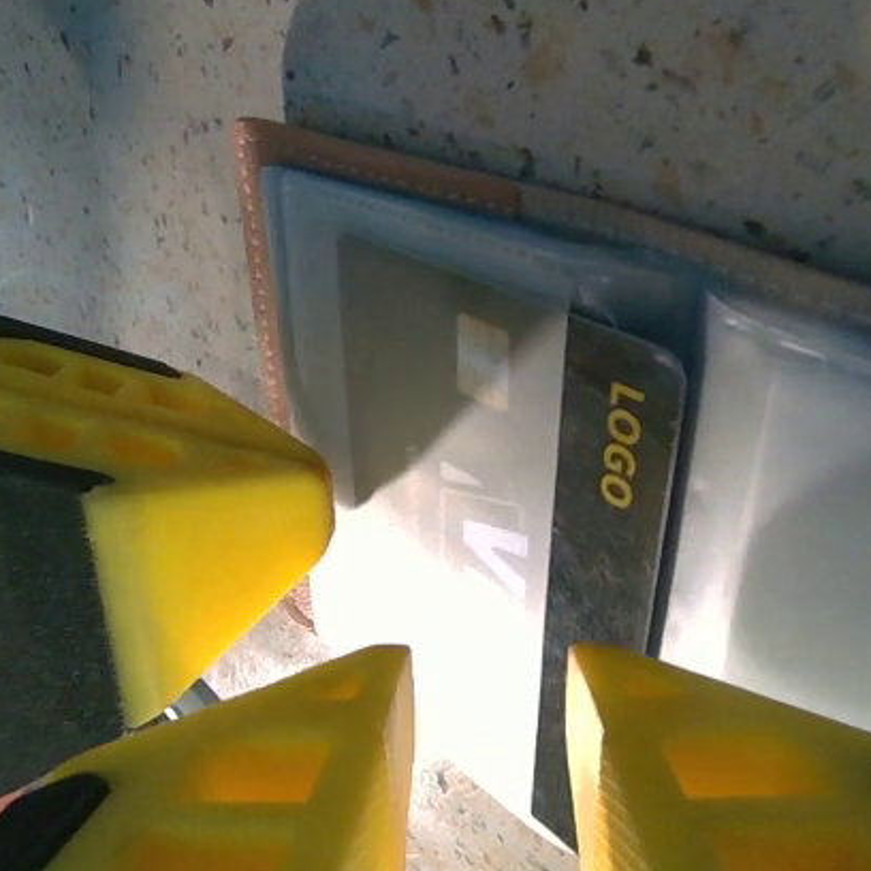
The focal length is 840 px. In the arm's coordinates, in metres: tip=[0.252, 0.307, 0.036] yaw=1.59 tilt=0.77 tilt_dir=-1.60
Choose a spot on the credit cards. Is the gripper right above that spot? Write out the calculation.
Credit cards: pixel (613, 496)
Spot straight below the gripper: (585, 610)
Error right in the picture ≈ 0.003 m
Error up in the picture ≈ 0.019 m
Picture right, in the arm's axes = (cos(yaw), sin(yaw)) = (cos(1.59), sin(1.59)) = (-0.019, 1.000)
Picture up, in the arm's axes = (-sin(yaw), cos(yaw)) = (-1.000, -0.019)
Move = error right × picture right + error up × picture up = 0.003 × (-0.019, 1.000) + 0.019 × (-1.000, -0.019) = (-0.019, 0.003) m
New position = tip + move = (0.252, 0.307) + (-0.019, 0.003) = (0.233, 0.310) m
Length of the move = √((-0.019)² + 0.003²) = 0.019 m
Lined up (within 0.02 m)? 0.019 < 0.02, so yes
